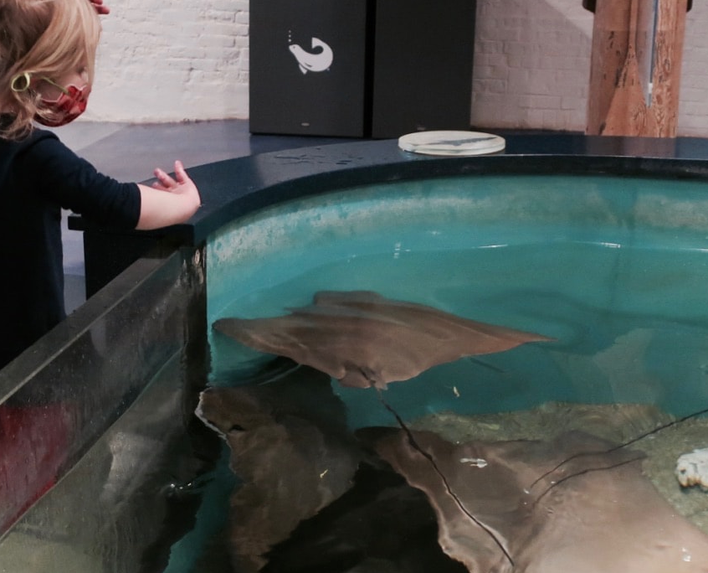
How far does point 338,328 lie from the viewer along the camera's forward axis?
8.09 ft

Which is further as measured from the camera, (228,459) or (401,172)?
(401,172)

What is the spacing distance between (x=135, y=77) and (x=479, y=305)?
4.41 metres

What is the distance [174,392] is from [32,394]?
72cm

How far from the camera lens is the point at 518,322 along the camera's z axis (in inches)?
105

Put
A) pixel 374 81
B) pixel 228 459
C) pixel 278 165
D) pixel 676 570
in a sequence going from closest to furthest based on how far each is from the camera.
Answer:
1. pixel 676 570
2. pixel 228 459
3. pixel 278 165
4. pixel 374 81

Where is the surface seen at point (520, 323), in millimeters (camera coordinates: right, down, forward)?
(465, 104, 2660)

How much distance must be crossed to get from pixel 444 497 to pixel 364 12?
4331mm

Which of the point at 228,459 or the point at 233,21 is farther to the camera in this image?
the point at 233,21

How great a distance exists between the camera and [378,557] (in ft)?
5.31

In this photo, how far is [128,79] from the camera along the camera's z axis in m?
6.50

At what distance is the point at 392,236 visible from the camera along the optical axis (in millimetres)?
3221

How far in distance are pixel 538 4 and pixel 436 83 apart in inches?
36.5

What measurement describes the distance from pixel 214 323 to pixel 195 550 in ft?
2.86

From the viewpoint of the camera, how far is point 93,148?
5.51 meters

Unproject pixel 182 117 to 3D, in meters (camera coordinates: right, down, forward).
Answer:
(-1.17, -1.15, 6.51)

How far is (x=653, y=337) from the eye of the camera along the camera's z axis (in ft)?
8.55

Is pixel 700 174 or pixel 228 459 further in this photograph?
pixel 700 174

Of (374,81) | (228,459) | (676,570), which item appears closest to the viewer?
(676,570)

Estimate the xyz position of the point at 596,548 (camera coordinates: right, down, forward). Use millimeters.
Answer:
(399, 431, 1564)

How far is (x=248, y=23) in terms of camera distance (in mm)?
6031

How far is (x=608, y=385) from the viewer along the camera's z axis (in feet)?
7.56

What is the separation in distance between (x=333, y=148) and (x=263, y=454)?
1582mm
